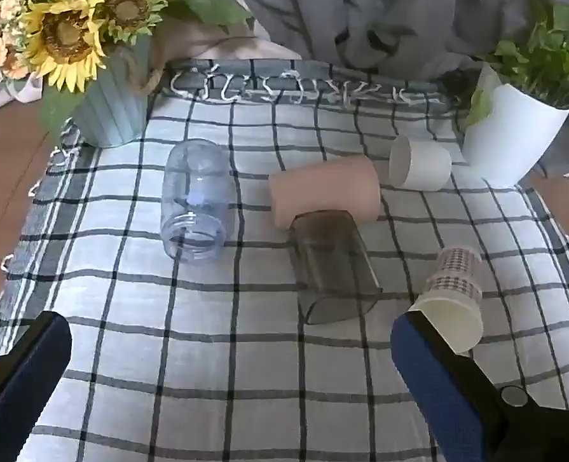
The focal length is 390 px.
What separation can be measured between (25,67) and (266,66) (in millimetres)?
368

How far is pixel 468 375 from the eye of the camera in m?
0.08

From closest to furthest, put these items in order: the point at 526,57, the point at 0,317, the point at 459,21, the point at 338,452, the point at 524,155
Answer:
the point at 338,452, the point at 0,317, the point at 526,57, the point at 524,155, the point at 459,21

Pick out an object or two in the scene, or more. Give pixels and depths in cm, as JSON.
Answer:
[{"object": "checked cloth", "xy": [210, 408], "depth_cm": 30.0}, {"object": "white potted plant", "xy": [515, 135], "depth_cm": 44.6}, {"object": "patterned paper cup", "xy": [455, 300], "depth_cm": 31.0}, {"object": "pink cup", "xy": [325, 192], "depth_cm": 38.8}, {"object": "white cup", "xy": [420, 163], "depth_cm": 44.5}, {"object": "sunflower vase", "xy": [109, 103], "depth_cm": 42.2}]

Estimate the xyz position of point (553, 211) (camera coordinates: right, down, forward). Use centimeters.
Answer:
(42.8, -2.1, 51.1)

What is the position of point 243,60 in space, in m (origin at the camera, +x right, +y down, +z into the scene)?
(-0.058, -0.265, 0.564)

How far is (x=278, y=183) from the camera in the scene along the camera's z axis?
0.39 metres

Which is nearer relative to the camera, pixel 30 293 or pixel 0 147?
pixel 30 293

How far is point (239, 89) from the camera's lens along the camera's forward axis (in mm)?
569

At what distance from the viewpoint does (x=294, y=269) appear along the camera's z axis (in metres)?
0.39

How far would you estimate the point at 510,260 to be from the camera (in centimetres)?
43.3

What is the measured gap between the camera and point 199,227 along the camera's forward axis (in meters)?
0.41

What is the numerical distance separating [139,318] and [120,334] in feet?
0.08

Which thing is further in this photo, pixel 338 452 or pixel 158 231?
pixel 158 231

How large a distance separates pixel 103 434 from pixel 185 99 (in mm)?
476

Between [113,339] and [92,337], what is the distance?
0.068 ft

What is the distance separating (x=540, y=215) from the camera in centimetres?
48.7

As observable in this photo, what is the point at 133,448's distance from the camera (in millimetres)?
267
